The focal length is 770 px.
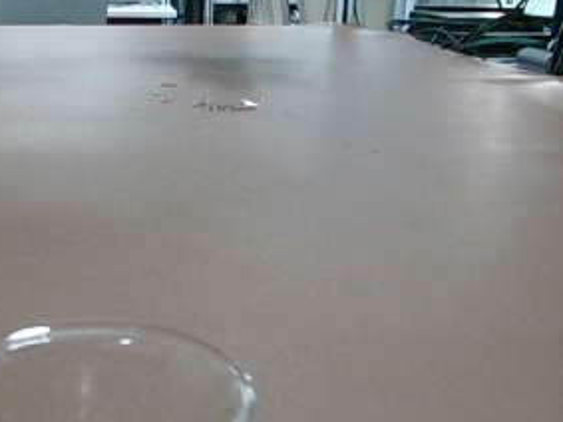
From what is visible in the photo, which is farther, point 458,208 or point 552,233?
point 458,208

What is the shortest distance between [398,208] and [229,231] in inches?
3.98

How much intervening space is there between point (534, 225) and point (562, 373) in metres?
0.157

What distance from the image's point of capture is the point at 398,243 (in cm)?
36.4

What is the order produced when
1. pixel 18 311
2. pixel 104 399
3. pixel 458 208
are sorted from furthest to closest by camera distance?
pixel 458 208, pixel 18 311, pixel 104 399

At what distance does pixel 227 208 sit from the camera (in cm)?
40.4

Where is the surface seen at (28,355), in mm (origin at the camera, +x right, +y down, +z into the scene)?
(-60, 35, 178)

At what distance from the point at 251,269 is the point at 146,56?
81.9cm

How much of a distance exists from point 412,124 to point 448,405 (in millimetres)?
445

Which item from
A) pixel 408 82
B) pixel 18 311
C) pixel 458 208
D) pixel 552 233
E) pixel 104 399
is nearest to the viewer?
pixel 104 399

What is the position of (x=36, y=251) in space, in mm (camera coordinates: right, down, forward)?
(-107, 18, 325)

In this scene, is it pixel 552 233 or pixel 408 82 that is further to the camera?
pixel 408 82

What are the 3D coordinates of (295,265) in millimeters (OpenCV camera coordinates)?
(5, 23, 330)

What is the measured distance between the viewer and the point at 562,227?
1.318 ft

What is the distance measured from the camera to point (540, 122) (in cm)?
68.0

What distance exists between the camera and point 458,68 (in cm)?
104.6

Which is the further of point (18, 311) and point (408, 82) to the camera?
point (408, 82)

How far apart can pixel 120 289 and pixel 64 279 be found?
2.4 cm

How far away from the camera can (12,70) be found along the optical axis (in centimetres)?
90.0

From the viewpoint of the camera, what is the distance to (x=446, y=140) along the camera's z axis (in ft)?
1.957

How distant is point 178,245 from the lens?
1.133ft

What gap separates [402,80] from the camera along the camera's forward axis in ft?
3.020

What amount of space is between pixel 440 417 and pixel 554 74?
0.904 meters
